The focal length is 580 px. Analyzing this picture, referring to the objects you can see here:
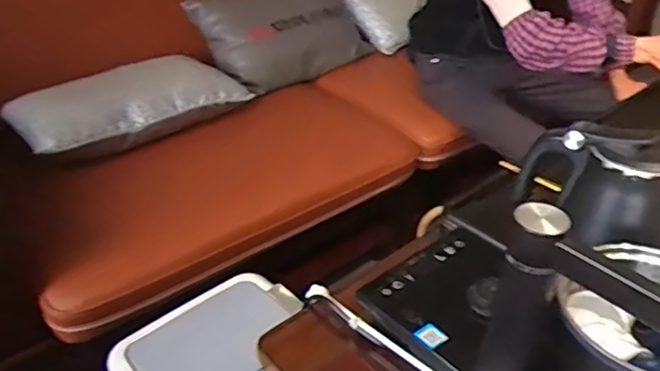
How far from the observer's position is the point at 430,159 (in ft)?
4.625

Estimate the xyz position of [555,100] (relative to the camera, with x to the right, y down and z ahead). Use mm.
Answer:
(549, -207, 1420)

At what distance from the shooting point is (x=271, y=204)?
115.9cm

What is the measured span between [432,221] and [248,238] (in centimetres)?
36.0

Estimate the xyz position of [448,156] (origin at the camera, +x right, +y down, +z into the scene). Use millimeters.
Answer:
(296, -74, 1464)

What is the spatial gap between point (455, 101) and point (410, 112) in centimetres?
11.5

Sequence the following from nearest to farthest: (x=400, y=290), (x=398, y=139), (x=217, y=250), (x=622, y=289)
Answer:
1. (x=622, y=289)
2. (x=400, y=290)
3. (x=217, y=250)
4. (x=398, y=139)

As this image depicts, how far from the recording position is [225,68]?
1.353 m

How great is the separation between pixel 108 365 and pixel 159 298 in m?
0.186

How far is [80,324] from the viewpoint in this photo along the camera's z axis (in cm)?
95.1

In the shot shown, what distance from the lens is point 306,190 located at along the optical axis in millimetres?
1214

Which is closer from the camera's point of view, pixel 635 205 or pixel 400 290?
pixel 635 205

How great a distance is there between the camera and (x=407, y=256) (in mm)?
805

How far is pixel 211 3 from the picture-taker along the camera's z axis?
140.4 cm

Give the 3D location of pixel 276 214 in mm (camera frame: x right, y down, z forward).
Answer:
(-105, 57, 1153)

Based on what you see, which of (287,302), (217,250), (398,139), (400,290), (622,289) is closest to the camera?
(622,289)

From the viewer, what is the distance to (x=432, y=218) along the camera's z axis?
0.944 metres

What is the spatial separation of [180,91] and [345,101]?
17.30 inches

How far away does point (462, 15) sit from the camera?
140.0cm

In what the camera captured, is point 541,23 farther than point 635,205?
Yes

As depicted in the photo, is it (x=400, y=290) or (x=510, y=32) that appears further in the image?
(x=510, y=32)

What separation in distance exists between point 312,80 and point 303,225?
1.612ft

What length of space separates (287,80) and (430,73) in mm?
360
